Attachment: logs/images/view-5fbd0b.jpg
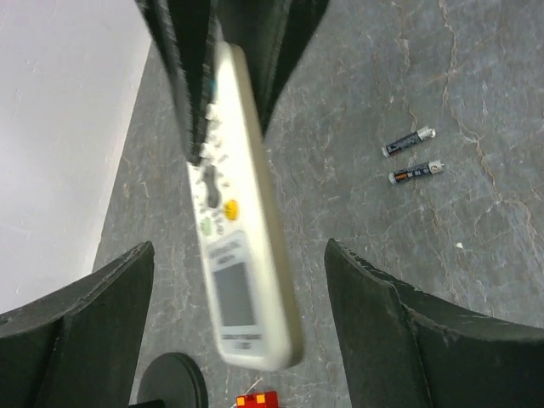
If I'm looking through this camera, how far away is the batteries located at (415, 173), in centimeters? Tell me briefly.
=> About 31.2 cm from the camera.
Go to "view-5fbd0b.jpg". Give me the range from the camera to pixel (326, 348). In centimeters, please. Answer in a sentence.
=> That's 32.7 cm.
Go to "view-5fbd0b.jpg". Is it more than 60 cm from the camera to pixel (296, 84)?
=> No
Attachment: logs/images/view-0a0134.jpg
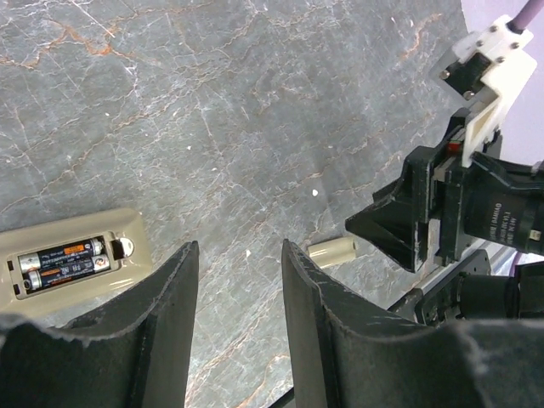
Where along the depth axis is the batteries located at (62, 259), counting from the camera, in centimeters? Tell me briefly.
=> Roughly 19.6 cm.
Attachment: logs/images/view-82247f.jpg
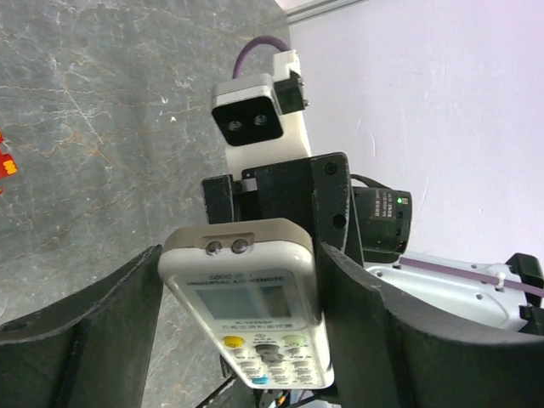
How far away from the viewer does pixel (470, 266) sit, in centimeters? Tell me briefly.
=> Around 38.1 cm.
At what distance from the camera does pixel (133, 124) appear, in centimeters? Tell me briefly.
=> Roughly 38.0 cm from the viewpoint.
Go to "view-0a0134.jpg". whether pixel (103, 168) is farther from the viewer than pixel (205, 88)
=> No
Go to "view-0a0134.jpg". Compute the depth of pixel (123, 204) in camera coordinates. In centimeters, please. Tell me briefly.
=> Depth: 24.0 cm.
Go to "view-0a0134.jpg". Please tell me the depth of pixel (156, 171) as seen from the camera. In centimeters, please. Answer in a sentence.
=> The depth is 25.8 cm.
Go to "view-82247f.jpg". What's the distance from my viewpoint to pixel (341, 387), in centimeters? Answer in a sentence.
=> Pixel (341, 387) sits about 11.4 cm away.
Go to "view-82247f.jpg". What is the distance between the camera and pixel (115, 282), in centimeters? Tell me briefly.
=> Estimated at 9.9 cm.
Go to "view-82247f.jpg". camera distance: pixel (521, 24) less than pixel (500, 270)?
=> No
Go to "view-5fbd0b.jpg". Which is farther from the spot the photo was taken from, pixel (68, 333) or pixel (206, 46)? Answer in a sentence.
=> Pixel (206, 46) is further.
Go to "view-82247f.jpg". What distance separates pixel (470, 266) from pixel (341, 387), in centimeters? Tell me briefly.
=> Roughly 32.1 cm.
